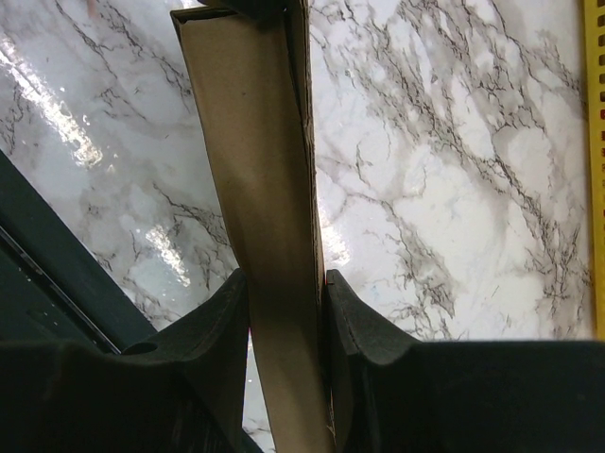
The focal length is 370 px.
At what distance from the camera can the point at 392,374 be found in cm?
3.9

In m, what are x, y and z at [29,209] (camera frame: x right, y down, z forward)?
(-0.173, -0.012, 0.230)

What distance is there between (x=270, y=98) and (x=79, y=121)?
174 mm

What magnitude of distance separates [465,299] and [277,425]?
0.798 ft

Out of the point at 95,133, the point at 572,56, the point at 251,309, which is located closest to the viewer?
the point at 251,309

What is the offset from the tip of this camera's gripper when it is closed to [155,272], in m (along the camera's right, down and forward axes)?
(-0.098, 0.011, 0.109)

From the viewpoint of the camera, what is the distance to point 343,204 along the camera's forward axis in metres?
0.284

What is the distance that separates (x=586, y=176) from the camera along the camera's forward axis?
13.45 inches

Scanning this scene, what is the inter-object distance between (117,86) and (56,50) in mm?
36

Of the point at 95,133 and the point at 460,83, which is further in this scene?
the point at 460,83

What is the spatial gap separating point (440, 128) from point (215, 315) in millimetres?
255

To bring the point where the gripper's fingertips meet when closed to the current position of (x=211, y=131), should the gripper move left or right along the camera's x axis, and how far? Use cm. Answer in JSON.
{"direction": "left", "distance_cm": 2.3}

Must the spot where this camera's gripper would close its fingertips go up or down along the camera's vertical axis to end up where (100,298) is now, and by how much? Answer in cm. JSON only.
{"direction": "down", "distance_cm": 2.9}

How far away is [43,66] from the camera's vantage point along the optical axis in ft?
0.698

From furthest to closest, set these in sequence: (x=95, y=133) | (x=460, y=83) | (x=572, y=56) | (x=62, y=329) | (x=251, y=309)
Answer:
(x=572, y=56)
(x=460, y=83)
(x=62, y=329)
(x=95, y=133)
(x=251, y=309)

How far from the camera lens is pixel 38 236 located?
0.772 feet

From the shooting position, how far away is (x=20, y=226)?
23.1cm

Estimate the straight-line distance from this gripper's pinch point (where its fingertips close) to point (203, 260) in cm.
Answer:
13.4

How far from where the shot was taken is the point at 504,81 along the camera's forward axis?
0.295 m

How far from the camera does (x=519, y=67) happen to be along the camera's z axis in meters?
0.295

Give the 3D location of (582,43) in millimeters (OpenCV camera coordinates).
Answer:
(231, -154, 306)

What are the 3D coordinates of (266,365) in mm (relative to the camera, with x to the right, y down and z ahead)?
(-15, 54, 144)

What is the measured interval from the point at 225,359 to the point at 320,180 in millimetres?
207

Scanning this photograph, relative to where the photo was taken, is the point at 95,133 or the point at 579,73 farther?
the point at 579,73

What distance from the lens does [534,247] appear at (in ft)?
1.136

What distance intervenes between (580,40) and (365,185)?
8.71 inches

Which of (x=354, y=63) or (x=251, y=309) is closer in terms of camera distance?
(x=251, y=309)
